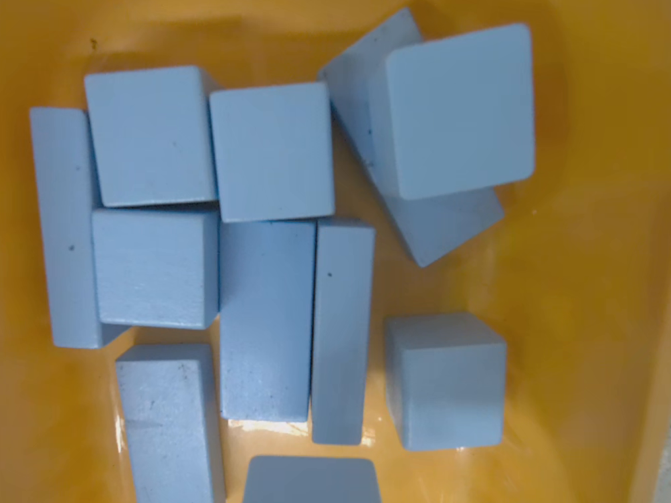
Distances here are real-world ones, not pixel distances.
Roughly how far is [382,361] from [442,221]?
0.051m

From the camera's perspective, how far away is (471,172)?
10.4cm

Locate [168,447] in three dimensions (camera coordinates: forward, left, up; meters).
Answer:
(0.142, 0.056, -0.061)

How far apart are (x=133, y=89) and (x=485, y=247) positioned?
11.3 centimetres

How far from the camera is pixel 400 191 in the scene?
0.103 meters

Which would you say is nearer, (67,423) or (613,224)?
(613,224)

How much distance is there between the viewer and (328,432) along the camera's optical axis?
131 mm

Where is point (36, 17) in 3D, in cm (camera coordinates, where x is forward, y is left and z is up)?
(11.3, 7.5, 5.4)

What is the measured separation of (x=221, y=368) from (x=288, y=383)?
0.021 meters

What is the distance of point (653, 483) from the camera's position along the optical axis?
9.7 centimetres

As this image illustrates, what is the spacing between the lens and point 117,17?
0.132 m

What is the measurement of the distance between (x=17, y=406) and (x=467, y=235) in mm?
137

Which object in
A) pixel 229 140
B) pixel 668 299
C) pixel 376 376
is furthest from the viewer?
pixel 376 376

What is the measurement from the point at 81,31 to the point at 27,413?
0.103 m

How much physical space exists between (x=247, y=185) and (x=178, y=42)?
5.4 cm

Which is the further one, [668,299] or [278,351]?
[278,351]

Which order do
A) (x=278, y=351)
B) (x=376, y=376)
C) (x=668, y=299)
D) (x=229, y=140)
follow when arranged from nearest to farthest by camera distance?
(x=668, y=299) < (x=229, y=140) < (x=278, y=351) < (x=376, y=376)

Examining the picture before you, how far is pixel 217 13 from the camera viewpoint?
0.136 meters

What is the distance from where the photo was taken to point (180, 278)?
12.0 centimetres

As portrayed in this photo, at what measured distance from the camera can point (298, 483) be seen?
0.090 m

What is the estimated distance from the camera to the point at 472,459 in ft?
0.534

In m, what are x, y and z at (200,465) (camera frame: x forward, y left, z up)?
(0.143, 0.045, -0.067)

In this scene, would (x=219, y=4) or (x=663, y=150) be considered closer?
(x=663, y=150)
